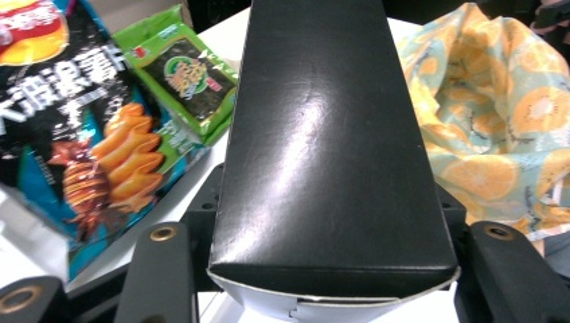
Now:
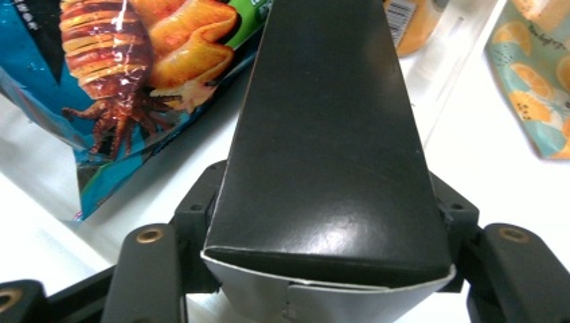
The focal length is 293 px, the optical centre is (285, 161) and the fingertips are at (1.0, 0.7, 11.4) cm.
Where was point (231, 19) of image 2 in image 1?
[159, 158]
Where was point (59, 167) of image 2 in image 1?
[57, 253]
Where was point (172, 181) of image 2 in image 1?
[127, 255]
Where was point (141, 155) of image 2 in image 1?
[106, 240]
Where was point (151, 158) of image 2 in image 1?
[113, 242]
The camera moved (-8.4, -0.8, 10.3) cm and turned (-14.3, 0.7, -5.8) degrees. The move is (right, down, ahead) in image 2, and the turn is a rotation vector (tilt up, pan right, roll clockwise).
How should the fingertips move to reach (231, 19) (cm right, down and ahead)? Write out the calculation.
Same point in image 1: (159, 158)
Lens distortion: small
With the camera's turn undone = (159, 158) rotated by (14.3, -0.7, 5.8) degrees = (154, 69)
Parallax in x = 154 - 231 = -77 px
Pixels from centre = 154 - 285 = -131 px
Depth = (focal length * move right - pixels from centre * move ahead) / parallax = (293 * (-8.4) - (-131) * 10.3) / (-77) = (-2461.2 - (-1349.3)) / (-77) = -1111.9 / (-77) = 14.4 cm
Right of the camera = (x - centre x) * depth / focal length = (231 - 285) * 14.4 / 293 = -2.7 cm
Down from the camera = (y - centre y) * depth / focal length = (19 - 161) * 14.4 / 293 = -7.0 cm
From the fingertips = (right, down, depth) - fingertips = (-2.7, -7.0, 14.4) - (1.0, 0.7, 11.4) = (-3.7, -7.7, 3.0) cm
Between the fingers? no
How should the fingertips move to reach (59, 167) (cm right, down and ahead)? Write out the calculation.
Same point in image 1: (57, 253)
Lens distortion: small
With the camera's turn undone = (57, 253) rotated by (14.3, -0.7, 5.8) degrees = (55, 155)
Parallax in y = 155 - 167 = -12 px
Pixels from centre = 155 - 161 = -6 px
Depth = (focal length * move down - pixels from centre * move ahead) / parallax = (293 * (-0.8) - (-6) * 10.3) / (-12) = (-234.4 - (-61.8)) / (-12) = -172.6 / (-12) = 14.4 cm
Right of the camera ≈ -11.3 cm
Down from the camera ≈ 0.3 cm
From the fingertips = (right, down, depth) - fingertips = (-11.3, 0.3, 14.4) - (1.0, 0.7, 11.4) = (-12.3, -0.4, 3.0) cm
Between the fingers? no
